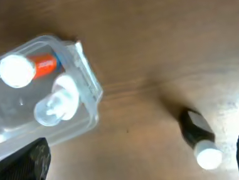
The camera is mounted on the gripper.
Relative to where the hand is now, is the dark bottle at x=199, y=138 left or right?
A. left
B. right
B
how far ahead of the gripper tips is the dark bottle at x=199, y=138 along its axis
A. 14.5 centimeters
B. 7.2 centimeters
A
